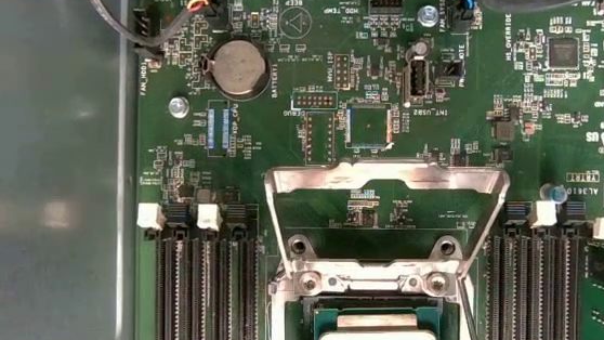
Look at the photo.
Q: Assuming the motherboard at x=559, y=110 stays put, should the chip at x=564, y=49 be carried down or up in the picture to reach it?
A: Down
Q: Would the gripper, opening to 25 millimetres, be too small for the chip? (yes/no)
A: No
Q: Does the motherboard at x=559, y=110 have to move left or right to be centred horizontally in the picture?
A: Left
